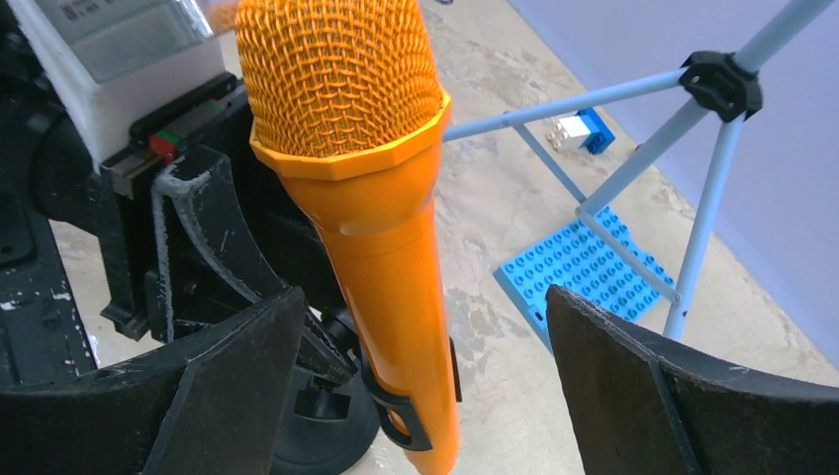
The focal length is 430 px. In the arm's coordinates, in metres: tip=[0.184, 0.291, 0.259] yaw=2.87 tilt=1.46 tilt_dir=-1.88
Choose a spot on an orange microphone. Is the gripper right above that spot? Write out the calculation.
Orange microphone: at (350, 103)
Spot straight below the gripper: (422, 319)
Gap right in the picture ≈ -0.036 m
Gap up in the picture ≈ 0.008 m
Picture right, in the arm's axes = (cos(yaw), sin(yaw)) = (cos(2.87), sin(2.87)) = (-0.963, 0.268)
Picture up, in the arm's axes = (-sin(yaw), cos(yaw)) = (-0.268, -0.963)
Move = gap right × picture right + gap up × picture up = -0.036 × (-0.963, 0.268) + 0.008 × (-0.268, -0.963) = (0.033, -0.017) m
New position = tip + move = (0.184, 0.291) + (0.033, -0.017) = (0.217, 0.274) m
Length of the move = √(0.033² + (-0.017)²) = 0.037 m
Lined up (within 0.02 m)? 0.037 ≥ 0.02, so no
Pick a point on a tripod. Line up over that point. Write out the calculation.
Tripod: at (717, 74)
Spot straight below the gripper: (422, 319)
Gap right in the picture ≈ 0.216 m
Gap up in the picture ≈ 0.215 m
Picture right, in the arm's axes = (cos(yaw), sin(yaw)) = (cos(2.87), sin(2.87)) = (-0.963, 0.268)
Picture up, in the arm's axes = (-sin(yaw), cos(yaw)) = (-0.268, -0.963)
Move = gap right × picture right + gap up × picture up = 0.216 × (-0.963, 0.268) + 0.215 × (-0.268, -0.963) = (-0.266, -0.149) m
New position = tip + move = (0.184, 0.291) + (-0.266, -0.149) = (-0.082, 0.142) m
Length of the move = √((-0.266)² + (-0.149)²) = 0.305 m
Lined up already (within 0.02 m)? 0.305 ≥ 0.02, so no
